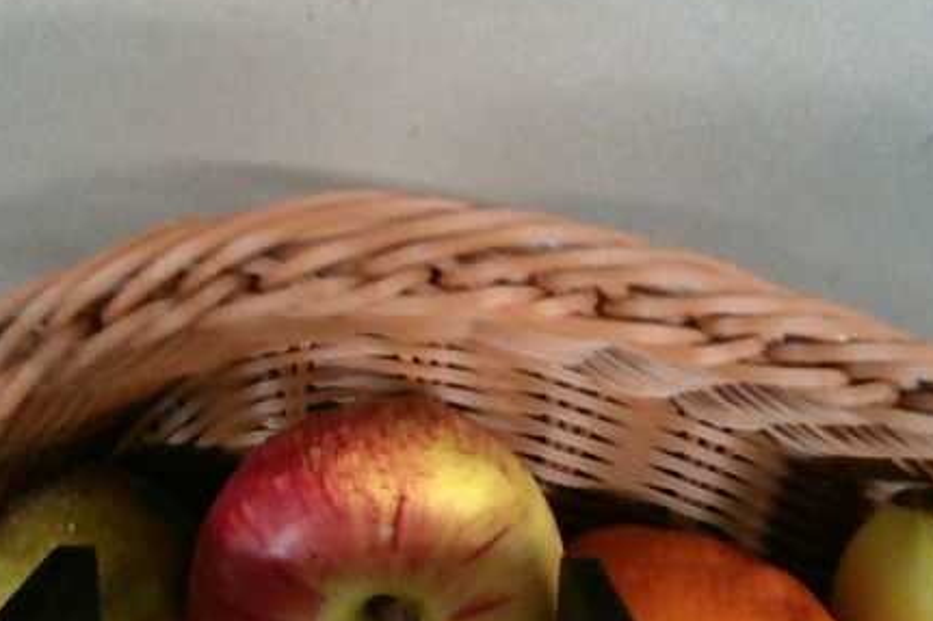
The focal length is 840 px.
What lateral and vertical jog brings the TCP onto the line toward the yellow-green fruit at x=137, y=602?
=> 0.035 meters to the left and 0.004 meters up
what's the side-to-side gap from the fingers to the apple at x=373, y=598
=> 0.009 meters to the right
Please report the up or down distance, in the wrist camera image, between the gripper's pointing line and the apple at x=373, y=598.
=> 0.009 meters up
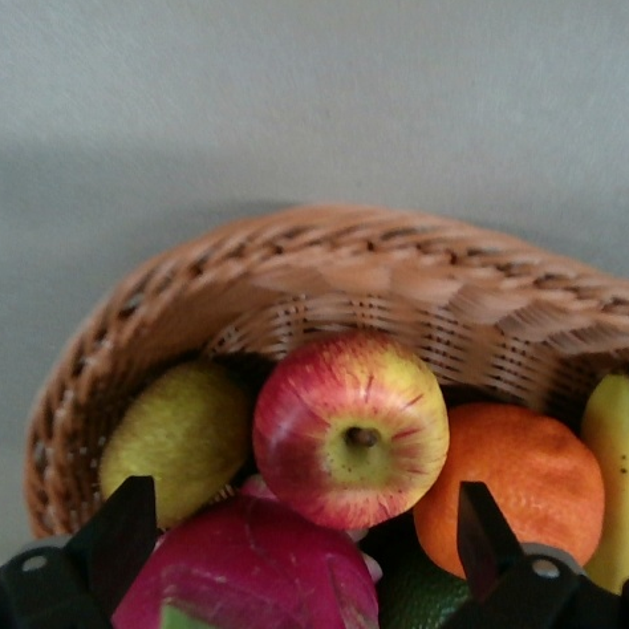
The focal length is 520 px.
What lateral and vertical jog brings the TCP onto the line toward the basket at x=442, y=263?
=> 0.042 meters to the right and 0.079 meters up
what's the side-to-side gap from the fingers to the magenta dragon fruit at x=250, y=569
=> 0.020 meters to the left
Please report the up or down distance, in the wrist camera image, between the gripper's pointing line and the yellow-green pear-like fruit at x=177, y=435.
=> 0.019 meters up
